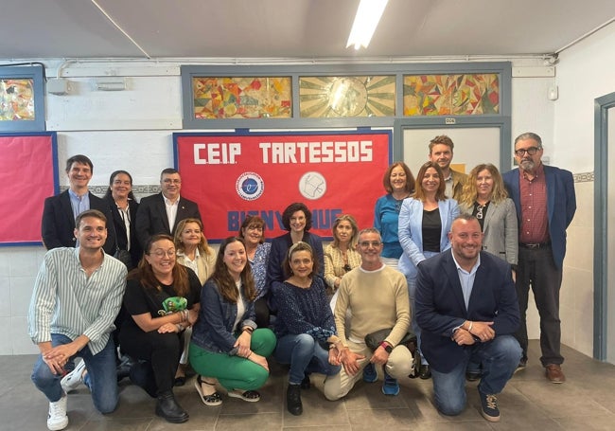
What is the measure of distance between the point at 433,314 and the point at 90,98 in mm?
3768

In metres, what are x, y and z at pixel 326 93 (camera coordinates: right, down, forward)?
(0.20, -1.26, 3.92)

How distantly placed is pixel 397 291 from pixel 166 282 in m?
1.62

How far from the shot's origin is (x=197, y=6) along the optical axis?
2.83m

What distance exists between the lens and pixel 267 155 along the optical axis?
389 centimetres

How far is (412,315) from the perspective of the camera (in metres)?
2.99

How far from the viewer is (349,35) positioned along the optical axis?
327cm

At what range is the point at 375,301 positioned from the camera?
273 centimetres

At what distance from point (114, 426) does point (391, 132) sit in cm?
339

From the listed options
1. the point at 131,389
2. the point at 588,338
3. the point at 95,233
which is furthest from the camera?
the point at 588,338

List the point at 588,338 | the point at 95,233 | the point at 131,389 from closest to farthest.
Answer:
1. the point at 95,233
2. the point at 131,389
3. the point at 588,338

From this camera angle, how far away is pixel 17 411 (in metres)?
2.63

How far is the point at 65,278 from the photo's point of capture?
248cm

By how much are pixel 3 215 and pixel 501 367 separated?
455cm

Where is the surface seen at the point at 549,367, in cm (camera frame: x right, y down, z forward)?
(190, 119, 297)

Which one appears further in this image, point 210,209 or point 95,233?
point 210,209

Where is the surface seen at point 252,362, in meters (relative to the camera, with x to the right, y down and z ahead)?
(-0.37, 0.99, 2.56)

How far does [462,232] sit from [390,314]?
2.63 ft

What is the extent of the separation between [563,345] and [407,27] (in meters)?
3.34

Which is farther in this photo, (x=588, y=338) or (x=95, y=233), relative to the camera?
(x=588, y=338)

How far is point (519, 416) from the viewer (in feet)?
8.01

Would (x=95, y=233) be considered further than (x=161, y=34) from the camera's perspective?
No

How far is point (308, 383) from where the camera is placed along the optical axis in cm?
286
